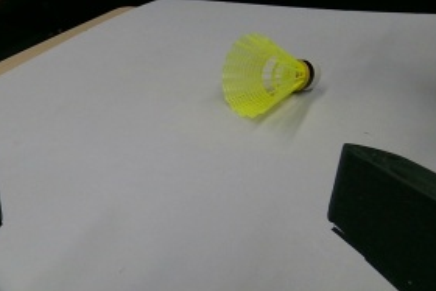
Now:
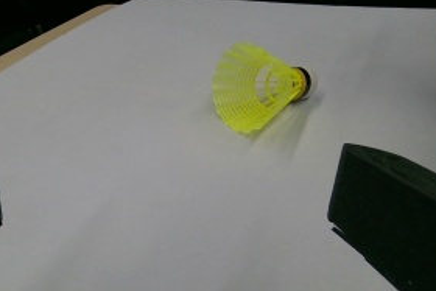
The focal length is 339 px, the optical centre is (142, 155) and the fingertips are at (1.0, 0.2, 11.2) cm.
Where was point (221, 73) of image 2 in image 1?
[230, 63]
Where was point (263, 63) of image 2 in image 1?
[270, 54]
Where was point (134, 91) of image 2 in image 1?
[148, 81]
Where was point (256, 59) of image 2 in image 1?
[263, 51]
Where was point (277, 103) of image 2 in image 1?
[282, 92]
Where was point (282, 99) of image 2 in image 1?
[286, 88]
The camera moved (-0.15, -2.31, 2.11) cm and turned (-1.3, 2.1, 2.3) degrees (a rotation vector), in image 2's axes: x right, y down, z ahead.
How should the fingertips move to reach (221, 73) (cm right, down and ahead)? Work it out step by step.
In image 1: (230, 63)
Lens distortion: small
Without the rotation = (230, 63) rotated by (1.3, -2.1, -2.3) degrees = (213, 52)
Shift in y = 52 − 73 = -21 px
Pixels from centre = 52 − 155 = -103 px
Depth = (focal length × move down − pixels from centre × move ahead) / shift = (339 × (-2.31) − (-103) × 2.11) / (-21) = (-783.09 − (-217.33)) / (-21) = -565.76 / (-21) = 26.9 cm
Right of the camera = (x − centre x) × depth / focal length = (221 − 142) × 26.9 / 339 = 6.3 cm
Down from the camera = (y − centre y) × depth / focal length = (73 − 155) × 26.9 / 339 = -6.5 cm
From the fingertips = (right, down, depth) − fingertips = (6.3, -6.5, 26.9) − (1.0, 0.2, 11.2) = (5.3, -6.7, 15.7) cm
Between the fingers? no
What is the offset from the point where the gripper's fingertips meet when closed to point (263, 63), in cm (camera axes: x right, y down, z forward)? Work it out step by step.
In image 1: (270, 54)
Lens distortion: small
Without the rotation = (270, 54) rotated by (1.3, -2.1, -2.3) degrees = (253, 42)
Shift in y = 42 − 63 = -21 px
Pixels from centre = 42 − 155 = -113 px
Depth = (focal length × move down − pixels from centre × move ahead) / shift = (339 × (-2.31) − (-113) × 2.11) / (-21) = (-783.09 − (-238.43)) / (-21) = -544.66 / (-21) = 25.9 cm
Right of the camera ≈ 9.4 cm
Down from the camera ≈ -7.2 cm
From the fingertips = (right, down, depth) − fingertips = (9.4, -7.2, 25.9) − (1.0, 0.2, 11.2) = (8.4, -7.4, 14.7) cm
Between the fingers? no
